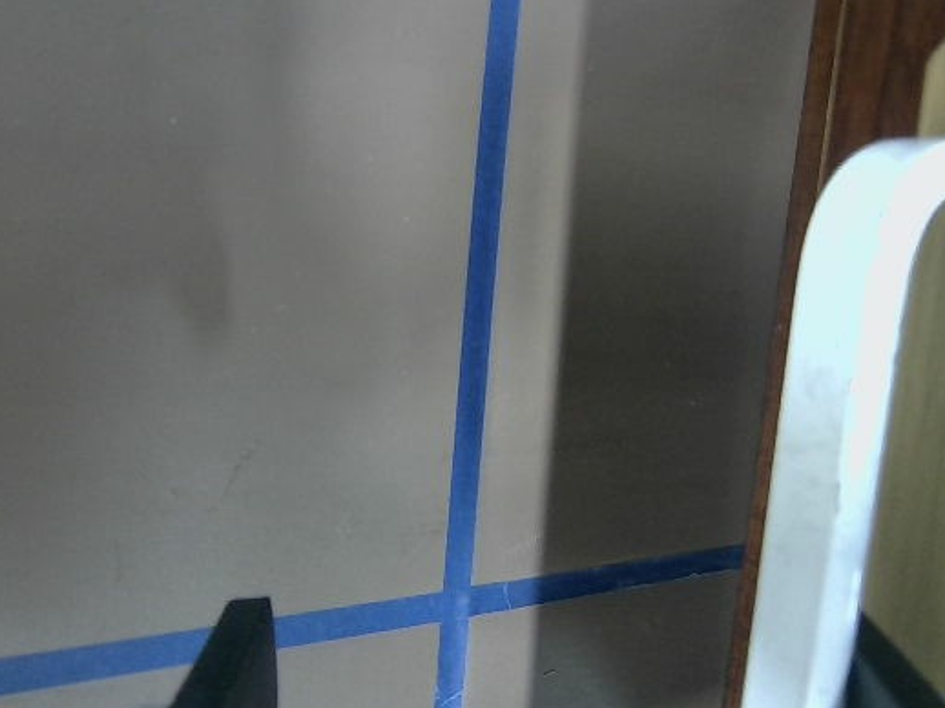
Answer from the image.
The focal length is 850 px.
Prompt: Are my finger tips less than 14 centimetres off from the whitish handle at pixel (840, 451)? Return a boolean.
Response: true

